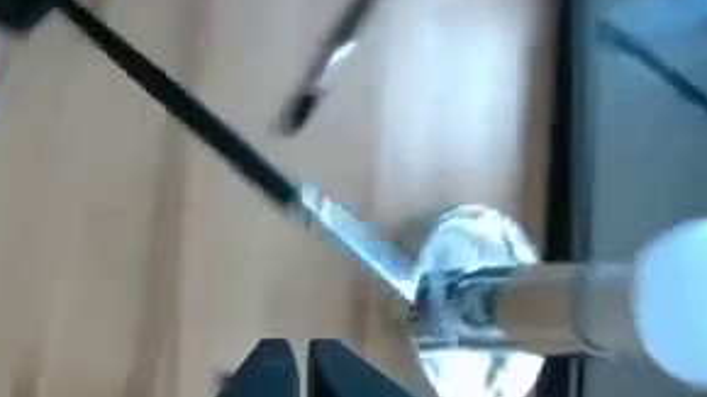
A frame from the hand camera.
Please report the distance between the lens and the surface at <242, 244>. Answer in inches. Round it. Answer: 12 in, roughly.
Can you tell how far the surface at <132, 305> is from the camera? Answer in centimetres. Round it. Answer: Approximately 28 cm.
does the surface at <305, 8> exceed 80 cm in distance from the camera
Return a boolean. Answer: false
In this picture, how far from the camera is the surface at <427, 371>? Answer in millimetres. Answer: Roughly 355 mm.
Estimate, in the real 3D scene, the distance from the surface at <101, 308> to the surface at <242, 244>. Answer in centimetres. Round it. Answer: roughly 7 cm
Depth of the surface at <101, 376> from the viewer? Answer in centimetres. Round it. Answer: Close to 26 cm.
